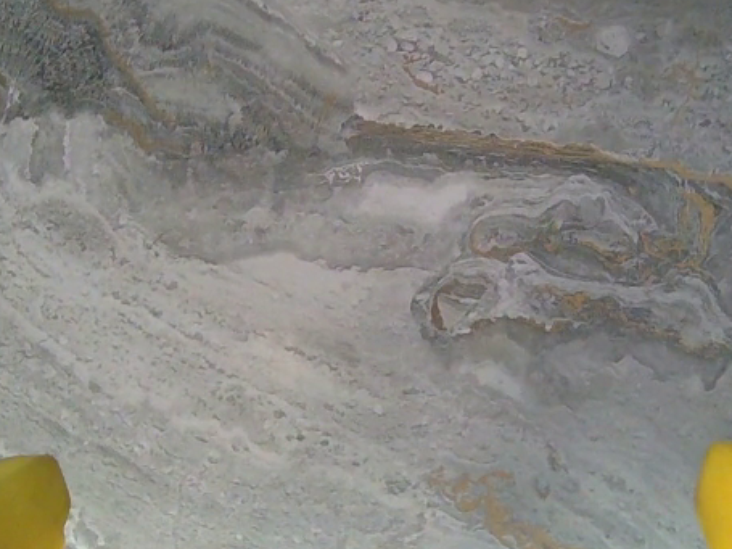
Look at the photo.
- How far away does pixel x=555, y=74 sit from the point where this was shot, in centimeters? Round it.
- Roughly 20 centimeters.
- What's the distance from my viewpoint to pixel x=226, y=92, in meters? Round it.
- Close to 0.20 meters.
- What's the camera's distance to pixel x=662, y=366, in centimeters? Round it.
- Approximately 21 centimeters.
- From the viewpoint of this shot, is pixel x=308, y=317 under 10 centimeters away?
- No.
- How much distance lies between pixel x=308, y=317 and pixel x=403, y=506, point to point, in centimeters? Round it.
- Somewhere around 7 centimeters.
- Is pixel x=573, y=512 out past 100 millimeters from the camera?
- Yes.
